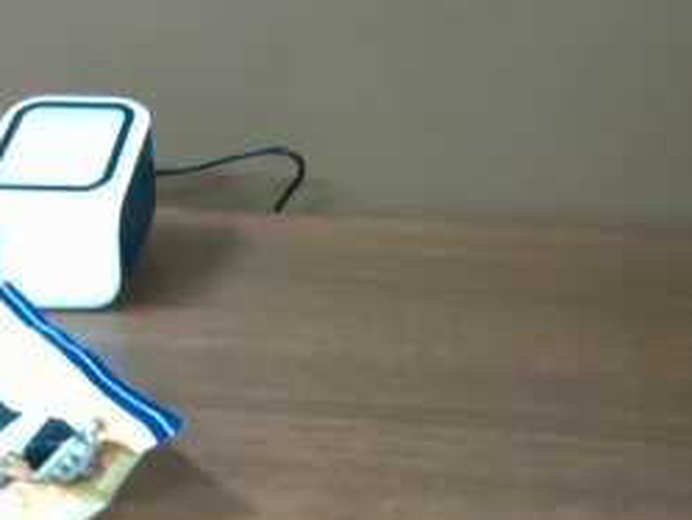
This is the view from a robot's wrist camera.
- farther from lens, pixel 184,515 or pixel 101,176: pixel 101,176
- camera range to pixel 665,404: 43 centimetres
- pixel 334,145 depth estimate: 63 centimetres
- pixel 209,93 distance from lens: 63 centimetres
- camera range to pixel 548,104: 59 centimetres
